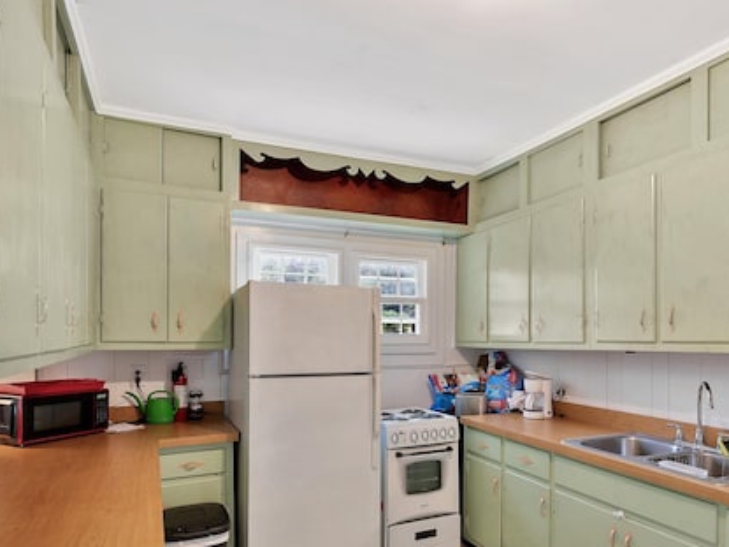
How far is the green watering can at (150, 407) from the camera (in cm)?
324.6
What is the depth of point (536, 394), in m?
3.602
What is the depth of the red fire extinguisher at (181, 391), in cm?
334.6
